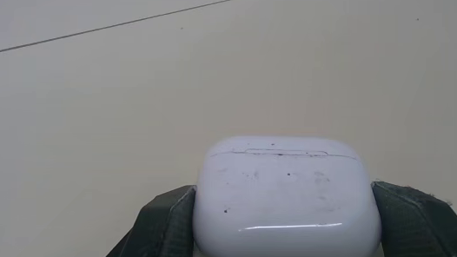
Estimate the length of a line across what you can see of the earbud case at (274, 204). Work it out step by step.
Actual size ≈ 4.8 cm
Edge pixels: (195, 203), (377, 207)
Apparent size = √((377 - 195)² + (207 - 203)²) = 182 px
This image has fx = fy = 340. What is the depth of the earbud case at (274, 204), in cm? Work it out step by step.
Depth = focal length · actual size / apparent size = 340 · 4.8 / 182 = 9.0 cm
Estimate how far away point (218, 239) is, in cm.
8.4
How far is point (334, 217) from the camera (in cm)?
8.5
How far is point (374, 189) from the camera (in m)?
0.096
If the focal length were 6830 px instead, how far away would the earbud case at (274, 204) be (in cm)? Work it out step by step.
Depth = focal length · actual size / apparent size = 6830 · 4.8 / 182 = 180.1 cm
